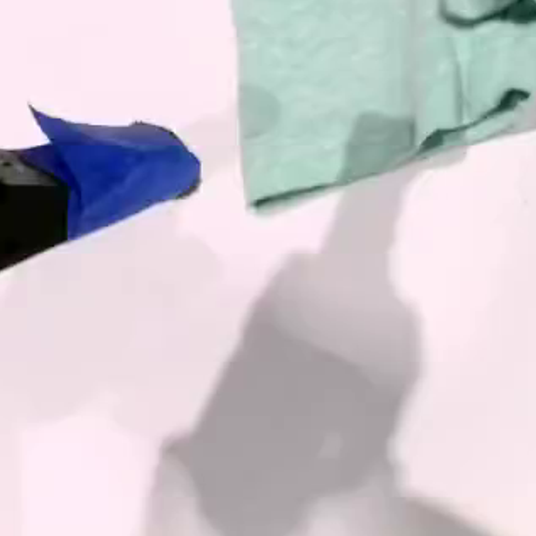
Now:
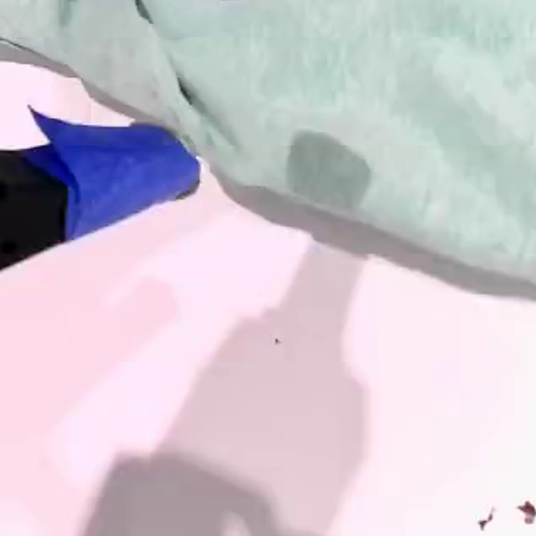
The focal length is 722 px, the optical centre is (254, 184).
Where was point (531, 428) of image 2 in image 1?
out of view
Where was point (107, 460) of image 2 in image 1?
out of view
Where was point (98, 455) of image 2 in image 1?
out of view
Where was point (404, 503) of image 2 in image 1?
out of view
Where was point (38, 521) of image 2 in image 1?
out of view
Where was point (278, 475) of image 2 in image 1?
out of view
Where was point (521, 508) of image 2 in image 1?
out of view
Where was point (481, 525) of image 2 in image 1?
out of view
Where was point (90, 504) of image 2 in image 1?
out of view
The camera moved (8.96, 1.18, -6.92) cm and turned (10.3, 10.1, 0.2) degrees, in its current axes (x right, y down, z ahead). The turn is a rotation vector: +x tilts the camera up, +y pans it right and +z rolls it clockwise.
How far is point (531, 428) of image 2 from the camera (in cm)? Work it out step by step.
Same point in image 1: out of view, so can't triangulate
Estimated depth ≈ 12.1 cm
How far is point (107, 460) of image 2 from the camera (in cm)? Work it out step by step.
Same point in image 1: out of view, so can't triangulate
Estimated depth ≈ 15.7 cm
